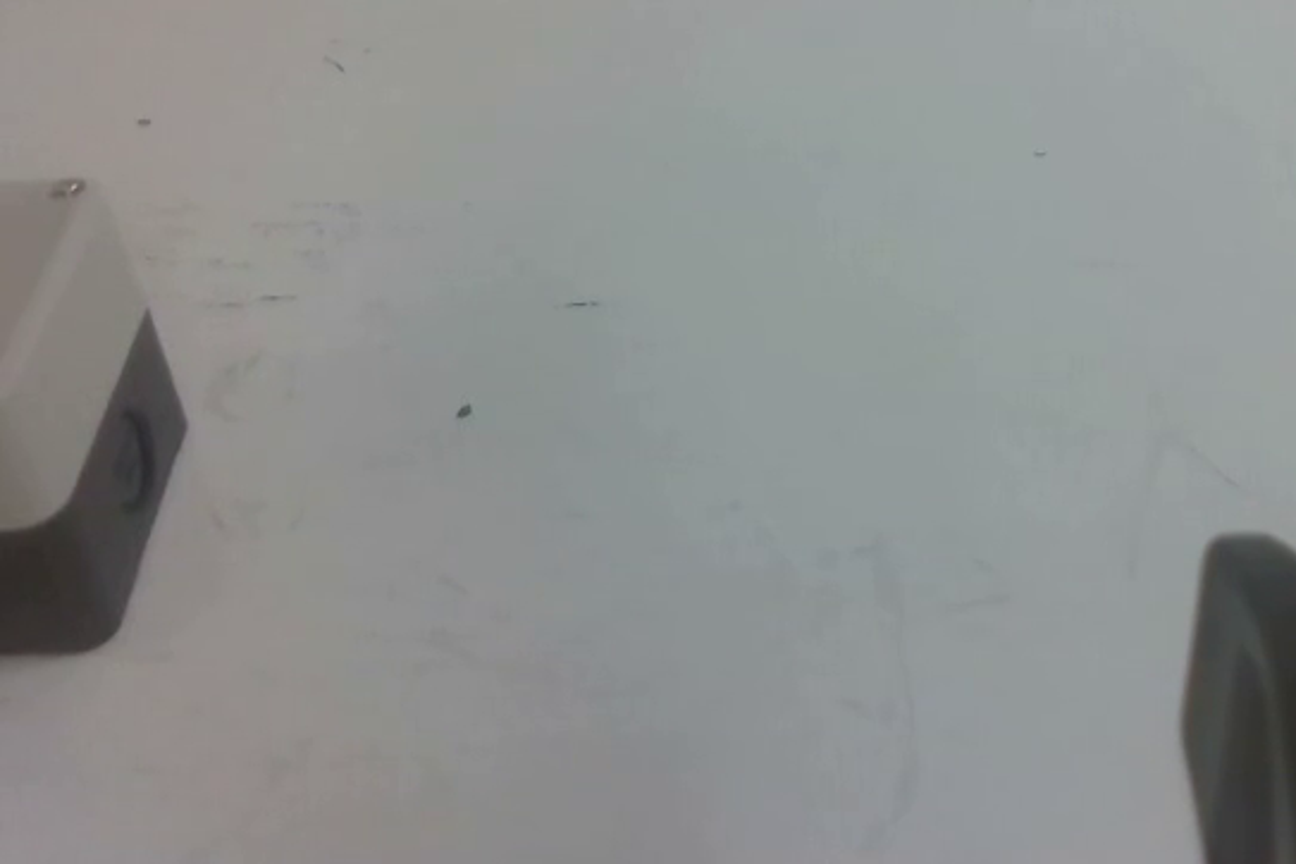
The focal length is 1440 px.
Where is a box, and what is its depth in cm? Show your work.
Pixel: (70, 411)
Opposite edges: (93, 189), (93, 648)
Size in pixels = 648 − 189 = 459 px
Real size ≈ 9.0 cm
Depth = focal length × real size / size in pixels = 1440 × 9.0 / 459 = 28.2 cm
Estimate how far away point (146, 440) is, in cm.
30.5
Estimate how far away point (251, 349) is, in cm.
35.1
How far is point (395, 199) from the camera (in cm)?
39.8
